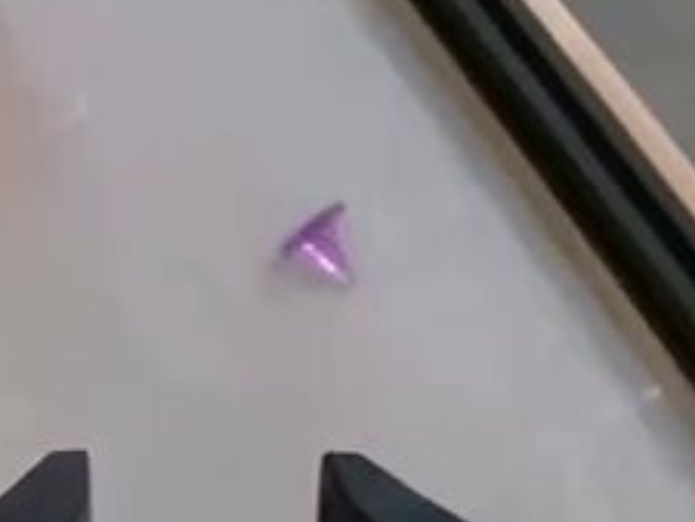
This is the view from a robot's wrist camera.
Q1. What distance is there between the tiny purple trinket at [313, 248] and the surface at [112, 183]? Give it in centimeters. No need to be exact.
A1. About 6 cm.

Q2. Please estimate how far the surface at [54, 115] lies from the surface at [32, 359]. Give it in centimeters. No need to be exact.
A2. About 8 cm.

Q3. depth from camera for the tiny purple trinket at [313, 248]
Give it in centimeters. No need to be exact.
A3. About 31 cm.

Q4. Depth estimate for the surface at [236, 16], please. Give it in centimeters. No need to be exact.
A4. About 34 cm.

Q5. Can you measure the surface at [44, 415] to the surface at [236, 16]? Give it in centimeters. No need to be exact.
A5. About 15 cm.

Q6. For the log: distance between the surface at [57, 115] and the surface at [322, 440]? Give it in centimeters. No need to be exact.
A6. About 13 cm.

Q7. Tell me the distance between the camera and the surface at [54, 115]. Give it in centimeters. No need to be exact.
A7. About 32 cm.

